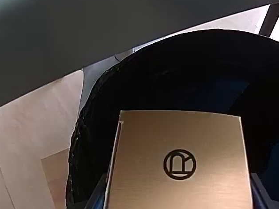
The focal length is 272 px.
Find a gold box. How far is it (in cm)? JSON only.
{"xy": [178, 176], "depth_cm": 10.1}
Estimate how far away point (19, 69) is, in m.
0.071
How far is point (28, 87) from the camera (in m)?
0.080
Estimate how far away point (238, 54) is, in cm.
23.1
